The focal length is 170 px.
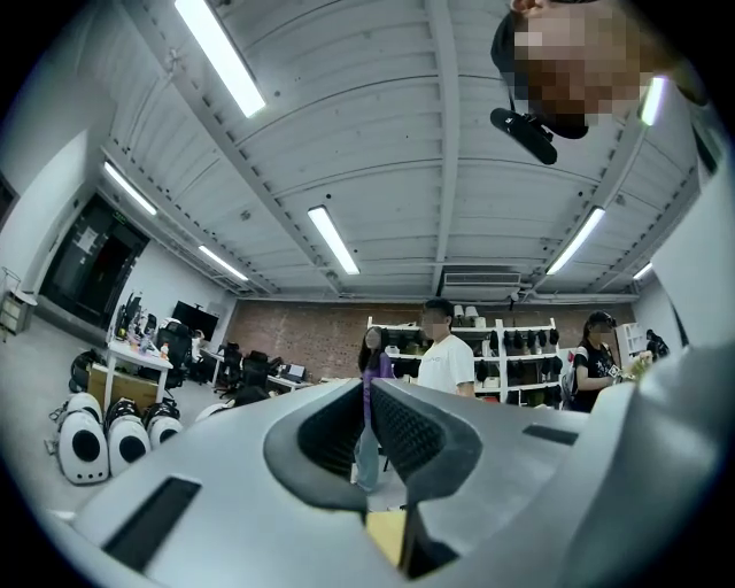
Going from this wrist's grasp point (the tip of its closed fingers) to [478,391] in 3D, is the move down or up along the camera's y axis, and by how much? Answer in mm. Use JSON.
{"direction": "down", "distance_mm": 1213}

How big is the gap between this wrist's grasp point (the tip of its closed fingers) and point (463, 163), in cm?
195.6

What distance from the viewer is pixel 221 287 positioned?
4146 millimetres

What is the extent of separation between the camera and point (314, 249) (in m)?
2.786

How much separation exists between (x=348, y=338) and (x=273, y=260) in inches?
85.77

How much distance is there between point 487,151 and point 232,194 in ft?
9.796

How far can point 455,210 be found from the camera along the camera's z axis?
5.833 feet

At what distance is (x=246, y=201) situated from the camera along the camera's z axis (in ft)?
6.373

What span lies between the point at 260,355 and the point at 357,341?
183.6 cm

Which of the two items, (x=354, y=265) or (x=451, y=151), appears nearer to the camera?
(x=451, y=151)

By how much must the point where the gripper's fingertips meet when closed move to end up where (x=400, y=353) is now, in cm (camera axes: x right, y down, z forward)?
(51.3, 82.9, 240.6)

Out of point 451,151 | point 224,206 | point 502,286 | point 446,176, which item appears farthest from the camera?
point 502,286

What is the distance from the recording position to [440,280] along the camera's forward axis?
2.946 meters

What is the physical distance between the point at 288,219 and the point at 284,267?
1.493 m

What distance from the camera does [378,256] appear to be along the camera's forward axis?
2.760 meters

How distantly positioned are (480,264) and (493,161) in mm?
1475

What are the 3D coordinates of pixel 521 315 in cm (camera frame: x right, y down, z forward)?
(292.6, 38.6, 260.3)

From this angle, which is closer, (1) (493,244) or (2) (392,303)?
(1) (493,244)

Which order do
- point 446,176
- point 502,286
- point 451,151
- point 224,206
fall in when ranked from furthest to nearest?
1. point 502,286
2. point 224,206
3. point 446,176
4. point 451,151

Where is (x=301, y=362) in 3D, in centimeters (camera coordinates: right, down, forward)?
(-133.4, 141.2, 337.0)

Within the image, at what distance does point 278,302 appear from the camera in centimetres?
427.9

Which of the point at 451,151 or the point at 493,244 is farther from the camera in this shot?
the point at 493,244

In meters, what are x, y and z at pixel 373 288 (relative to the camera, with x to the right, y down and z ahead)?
(0.177, -0.126, 3.745)

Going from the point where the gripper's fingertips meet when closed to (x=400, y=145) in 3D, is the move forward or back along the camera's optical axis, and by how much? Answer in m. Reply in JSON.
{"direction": "forward", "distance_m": 1.139}

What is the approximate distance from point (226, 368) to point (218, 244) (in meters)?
2.532

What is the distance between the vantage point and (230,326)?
435.7cm

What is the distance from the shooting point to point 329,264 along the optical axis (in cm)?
314.0
